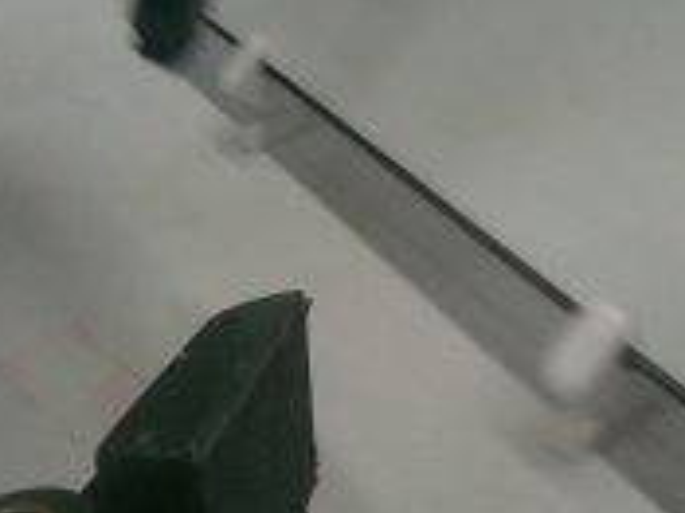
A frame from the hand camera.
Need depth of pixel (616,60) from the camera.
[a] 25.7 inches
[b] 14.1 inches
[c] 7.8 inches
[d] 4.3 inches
[c] 7.8 inches
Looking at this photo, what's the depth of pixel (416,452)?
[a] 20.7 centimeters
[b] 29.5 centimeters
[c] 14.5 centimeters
[a] 20.7 centimeters
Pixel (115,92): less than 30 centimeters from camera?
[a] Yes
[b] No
[b] No
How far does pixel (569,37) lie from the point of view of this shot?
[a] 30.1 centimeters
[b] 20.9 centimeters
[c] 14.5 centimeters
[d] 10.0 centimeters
[b] 20.9 centimeters
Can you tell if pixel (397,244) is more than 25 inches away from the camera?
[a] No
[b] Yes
[a] No
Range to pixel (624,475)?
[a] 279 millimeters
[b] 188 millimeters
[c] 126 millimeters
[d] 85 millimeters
[b] 188 millimeters
